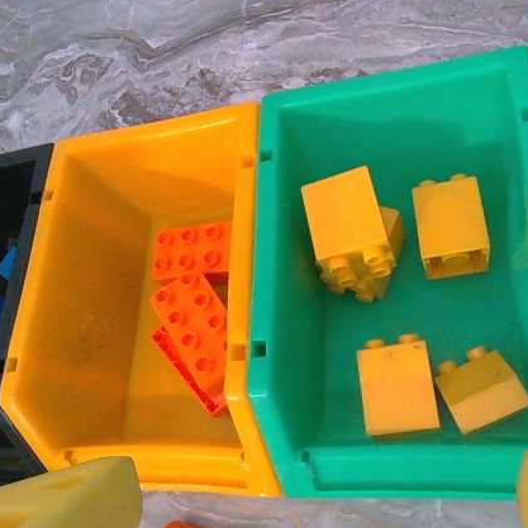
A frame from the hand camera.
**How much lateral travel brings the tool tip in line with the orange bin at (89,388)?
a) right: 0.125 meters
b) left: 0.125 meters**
b

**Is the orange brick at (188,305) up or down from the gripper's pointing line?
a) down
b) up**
a

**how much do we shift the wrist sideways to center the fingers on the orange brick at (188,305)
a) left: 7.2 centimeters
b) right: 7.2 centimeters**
a

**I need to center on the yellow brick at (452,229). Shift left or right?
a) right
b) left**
a

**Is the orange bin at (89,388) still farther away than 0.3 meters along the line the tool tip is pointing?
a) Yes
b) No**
b

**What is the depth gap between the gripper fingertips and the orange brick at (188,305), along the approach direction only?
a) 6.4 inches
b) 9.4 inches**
a

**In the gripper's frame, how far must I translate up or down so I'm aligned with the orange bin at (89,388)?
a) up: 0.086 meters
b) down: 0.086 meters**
b

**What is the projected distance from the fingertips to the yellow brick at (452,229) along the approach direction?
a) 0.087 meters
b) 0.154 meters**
b

